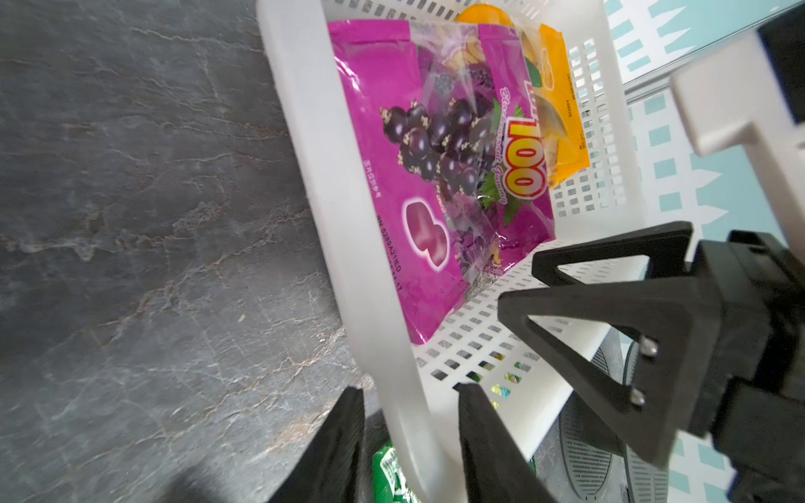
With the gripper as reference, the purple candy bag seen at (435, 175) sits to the right.
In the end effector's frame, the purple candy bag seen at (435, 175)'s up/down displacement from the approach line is 5 centimeters up.
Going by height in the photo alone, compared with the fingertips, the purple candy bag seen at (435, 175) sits higher.
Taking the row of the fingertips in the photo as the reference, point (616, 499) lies below it.
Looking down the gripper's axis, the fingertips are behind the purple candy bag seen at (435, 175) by 10 centimeters.
